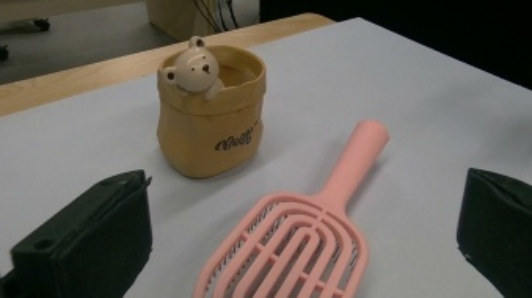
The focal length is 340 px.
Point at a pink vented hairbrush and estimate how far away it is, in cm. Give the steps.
Position in the image: (283, 270)
Endpoints: (244, 218), (364, 265)
Span in pixels = √((364 − 244)² + (265 − 218)²) = 129 px
True span ≈ 7.0 cm
Depth = focal length × true span / span in pixels = 340 × 7.0 / 129 = 18.4 cm
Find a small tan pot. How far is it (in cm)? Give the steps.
Position in the image: (209, 129)
Endpoints: (160, 111), (261, 111)
Span in pixels = 261 − 160 = 101 px
True span ≈ 7.3 cm
Depth = focal length × true span / span in pixels = 340 × 7.3 / 101 = 24.6 cm
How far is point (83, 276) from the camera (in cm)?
6.3
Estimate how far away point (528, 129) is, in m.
0.376
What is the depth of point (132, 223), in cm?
8.0
